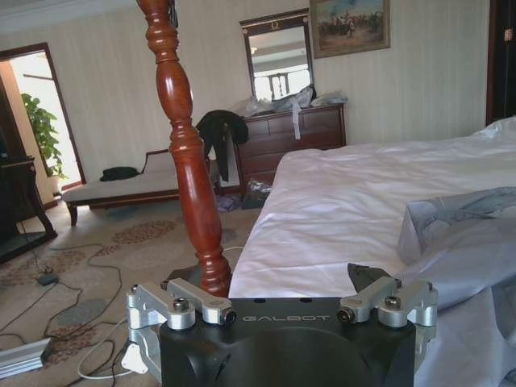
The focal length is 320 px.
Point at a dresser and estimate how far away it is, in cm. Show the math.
Position in the image: (321, 124)
Edge pixels: (236, 156), (345, 139)
Span in the image = sqrt((345 - 236)^2 + (156 - 139)^2) = 110 px
Actual span: about 114.6 cm
Distance = focal length * actual span / span in the image = 320 * 114.6 / 110 = 333.4 cm
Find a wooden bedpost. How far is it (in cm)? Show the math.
Position in the image: (196, 193)
Edge pixels: (170, 150), (202, 143)
Span in the image = sqrt((202 - 170)^2 + (150 - 143)^2) = 33 px
Actual span: about 8.2 cm
Distance = focal length * actual span / span in the image = 320 * 8.2 / 33 = 79.5 cm
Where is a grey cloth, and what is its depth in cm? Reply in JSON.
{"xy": [473, 304], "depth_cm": 29.1}
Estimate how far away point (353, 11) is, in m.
3.343
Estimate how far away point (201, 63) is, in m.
3.665
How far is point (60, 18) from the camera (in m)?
3.727
